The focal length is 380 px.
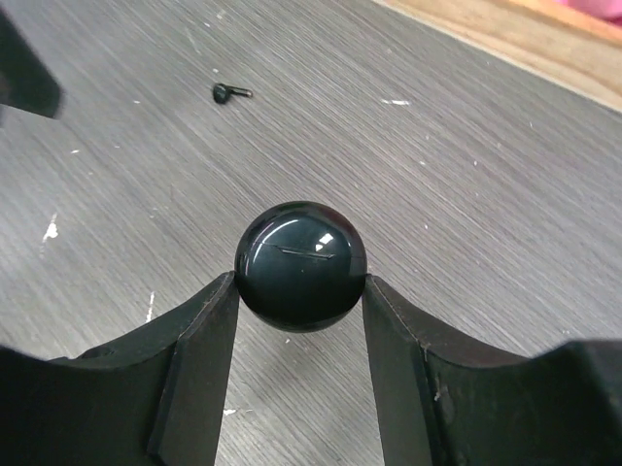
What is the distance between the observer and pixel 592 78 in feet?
0.997

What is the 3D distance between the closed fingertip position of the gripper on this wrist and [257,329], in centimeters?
12.4

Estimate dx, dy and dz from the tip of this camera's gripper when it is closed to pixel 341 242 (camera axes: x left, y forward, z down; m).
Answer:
(-0.015, -0.013, -0.016)

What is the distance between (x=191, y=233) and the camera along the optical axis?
284mm

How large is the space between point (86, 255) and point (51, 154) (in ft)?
0.319

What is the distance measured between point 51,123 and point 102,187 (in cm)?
8.1

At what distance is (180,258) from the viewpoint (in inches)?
10.93

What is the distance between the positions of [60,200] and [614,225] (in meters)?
0.422

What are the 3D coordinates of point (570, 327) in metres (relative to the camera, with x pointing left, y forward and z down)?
(-0.181, 0.258, 0.062)

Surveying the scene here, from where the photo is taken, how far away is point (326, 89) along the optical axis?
326 mm

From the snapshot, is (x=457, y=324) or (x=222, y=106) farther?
(x=222, y=106)

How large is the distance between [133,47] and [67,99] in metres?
0.075

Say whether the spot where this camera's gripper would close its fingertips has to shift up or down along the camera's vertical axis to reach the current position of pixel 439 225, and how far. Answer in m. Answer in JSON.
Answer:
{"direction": "up", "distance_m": 0.027}

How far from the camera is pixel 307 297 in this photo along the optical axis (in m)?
0.133

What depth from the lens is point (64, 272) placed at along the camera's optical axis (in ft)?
0.903

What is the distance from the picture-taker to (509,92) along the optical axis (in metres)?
0.323

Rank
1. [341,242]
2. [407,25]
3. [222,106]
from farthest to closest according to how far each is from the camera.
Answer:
[407,25]
[222,106]
[341,242]

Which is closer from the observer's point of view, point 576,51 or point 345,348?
point 345,348

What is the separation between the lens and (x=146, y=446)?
6.9 cm

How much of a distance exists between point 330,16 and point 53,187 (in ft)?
0.931

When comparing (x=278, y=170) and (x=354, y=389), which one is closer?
(x=354, y=389)

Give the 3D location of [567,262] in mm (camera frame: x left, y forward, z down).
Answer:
(-189, 273, 18)

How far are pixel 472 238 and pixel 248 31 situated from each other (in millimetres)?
268

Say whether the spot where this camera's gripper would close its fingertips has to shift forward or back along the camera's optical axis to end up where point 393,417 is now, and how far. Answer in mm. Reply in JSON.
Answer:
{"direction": "back", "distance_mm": 52}

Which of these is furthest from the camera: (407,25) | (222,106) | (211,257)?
(407,25)

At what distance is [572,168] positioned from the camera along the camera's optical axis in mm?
299

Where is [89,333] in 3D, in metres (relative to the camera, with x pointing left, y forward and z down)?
(0.149, 0.260, 0.066)
